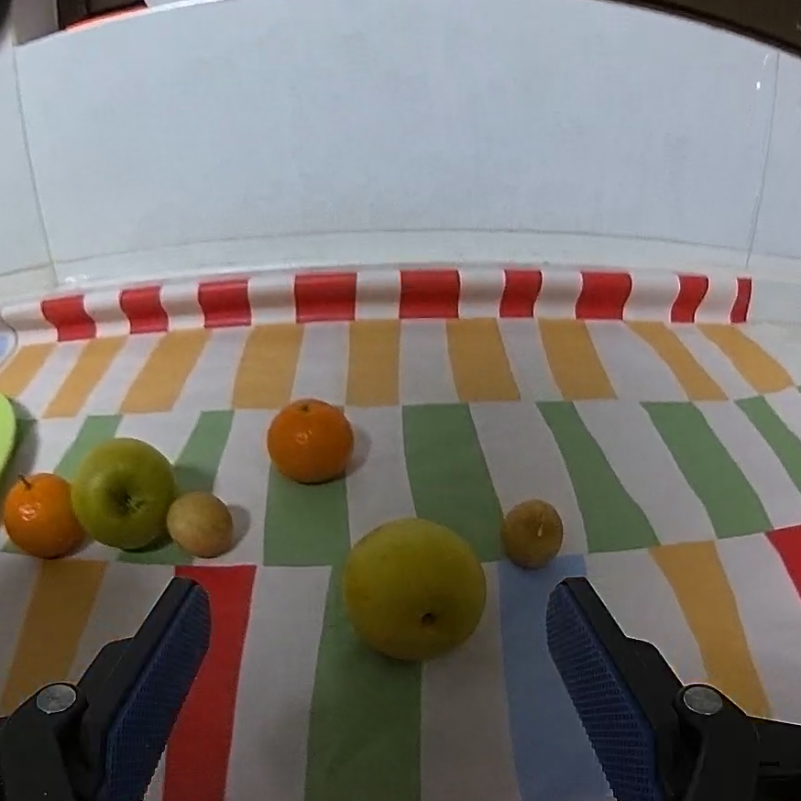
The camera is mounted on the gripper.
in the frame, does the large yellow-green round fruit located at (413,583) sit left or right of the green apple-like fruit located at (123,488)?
right
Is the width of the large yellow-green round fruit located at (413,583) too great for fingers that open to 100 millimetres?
No.
